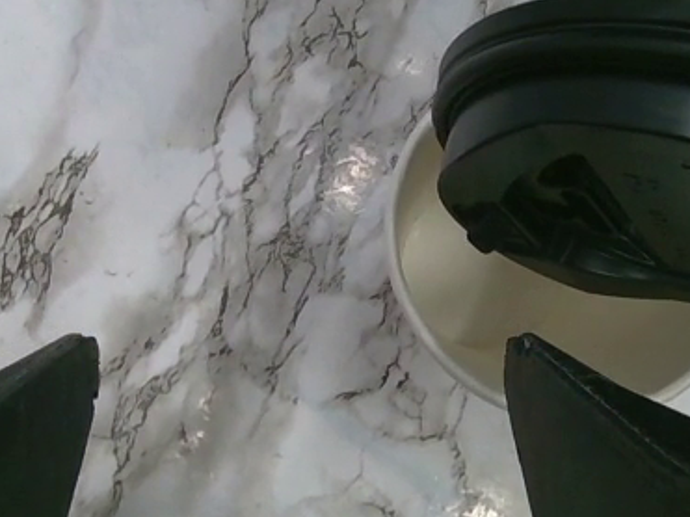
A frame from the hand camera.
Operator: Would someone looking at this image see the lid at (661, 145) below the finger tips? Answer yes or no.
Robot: No.
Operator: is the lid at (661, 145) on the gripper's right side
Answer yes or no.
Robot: Yes.
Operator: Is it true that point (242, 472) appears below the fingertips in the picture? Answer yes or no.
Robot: Yes.
